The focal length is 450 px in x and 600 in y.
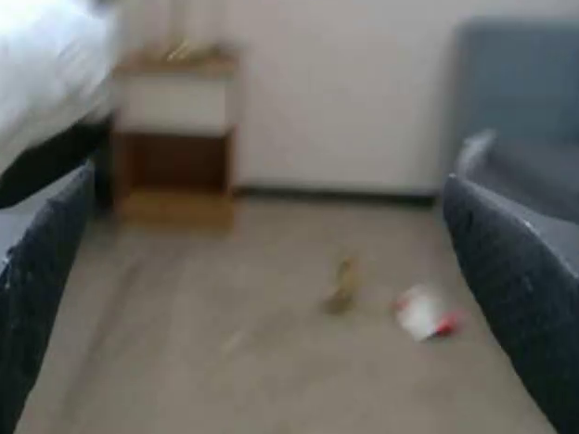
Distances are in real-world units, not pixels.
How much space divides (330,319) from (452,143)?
864mm

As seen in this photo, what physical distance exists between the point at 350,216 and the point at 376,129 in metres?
0.283

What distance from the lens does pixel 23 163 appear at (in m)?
0.969

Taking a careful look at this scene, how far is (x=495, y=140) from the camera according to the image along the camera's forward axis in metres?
1.478

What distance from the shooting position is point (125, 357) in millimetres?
1008

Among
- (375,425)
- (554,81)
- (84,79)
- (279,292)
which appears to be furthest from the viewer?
(554,81)

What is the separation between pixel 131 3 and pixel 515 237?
5.847 feet

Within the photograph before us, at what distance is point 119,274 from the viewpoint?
50.80 inches

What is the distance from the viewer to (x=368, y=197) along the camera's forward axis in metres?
1.921

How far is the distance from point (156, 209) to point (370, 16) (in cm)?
96.7

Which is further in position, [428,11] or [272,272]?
[428,11]

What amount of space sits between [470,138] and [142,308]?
3.680 feet

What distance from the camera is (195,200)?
5.290 feet

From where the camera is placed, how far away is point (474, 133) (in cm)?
171.2

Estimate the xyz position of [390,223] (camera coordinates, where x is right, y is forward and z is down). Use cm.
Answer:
(37.9, 180.5, 1.4)

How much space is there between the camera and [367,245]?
5.338ft

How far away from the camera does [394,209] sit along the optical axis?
1.919m

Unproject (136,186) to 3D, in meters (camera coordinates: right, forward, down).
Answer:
(-0.577, 1.662, -0.086)

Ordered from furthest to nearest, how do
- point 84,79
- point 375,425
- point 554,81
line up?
point 554,81
point 84,79
point 375,425

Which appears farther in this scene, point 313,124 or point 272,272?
point 313,124

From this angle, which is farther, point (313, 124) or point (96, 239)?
point (313, 124)

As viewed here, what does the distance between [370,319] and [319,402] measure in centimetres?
32.6

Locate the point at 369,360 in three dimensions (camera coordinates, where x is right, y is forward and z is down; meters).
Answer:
(0.185, 1.111, 0.251)
